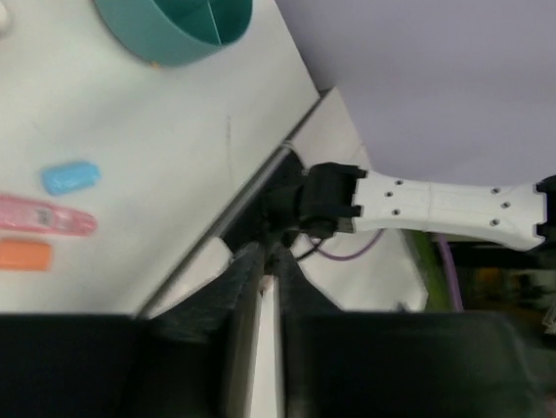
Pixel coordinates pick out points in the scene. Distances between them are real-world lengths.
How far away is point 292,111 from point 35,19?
36.7 cm

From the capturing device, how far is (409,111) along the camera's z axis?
0.679m

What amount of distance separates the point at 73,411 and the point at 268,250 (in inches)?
19.99

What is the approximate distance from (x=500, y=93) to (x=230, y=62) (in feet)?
1.368

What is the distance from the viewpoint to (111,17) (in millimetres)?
366

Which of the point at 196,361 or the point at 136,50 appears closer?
the point at 196,361

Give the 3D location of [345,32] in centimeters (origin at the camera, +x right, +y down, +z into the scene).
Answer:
(11.2, -29.3, 63.6)

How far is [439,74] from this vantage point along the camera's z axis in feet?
2.013

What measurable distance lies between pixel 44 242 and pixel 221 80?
29.1 cm

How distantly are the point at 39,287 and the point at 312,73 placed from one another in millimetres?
567

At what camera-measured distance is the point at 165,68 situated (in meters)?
0.442

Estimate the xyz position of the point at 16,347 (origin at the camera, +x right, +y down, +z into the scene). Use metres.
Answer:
(-0.022, 0.012, 0.032)

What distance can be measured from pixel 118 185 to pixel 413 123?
523mm

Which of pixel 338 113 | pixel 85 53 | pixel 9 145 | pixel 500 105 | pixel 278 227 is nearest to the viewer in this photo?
pixel 9 145

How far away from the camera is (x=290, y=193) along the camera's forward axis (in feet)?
1.675

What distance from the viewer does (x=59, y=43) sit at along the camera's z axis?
0.356 metres

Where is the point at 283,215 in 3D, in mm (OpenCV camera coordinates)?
(8, 9, 518)

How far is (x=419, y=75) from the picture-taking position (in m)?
0.628

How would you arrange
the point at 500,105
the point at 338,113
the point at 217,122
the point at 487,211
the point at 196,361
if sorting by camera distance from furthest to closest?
the point at 338,113 > the point at 500,105 > the point at 217,122 > the point at 487,211 > the point at 196,361

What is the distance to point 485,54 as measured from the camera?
56.2 centimetres

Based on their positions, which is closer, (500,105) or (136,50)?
(136,50)

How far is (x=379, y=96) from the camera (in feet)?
2.251
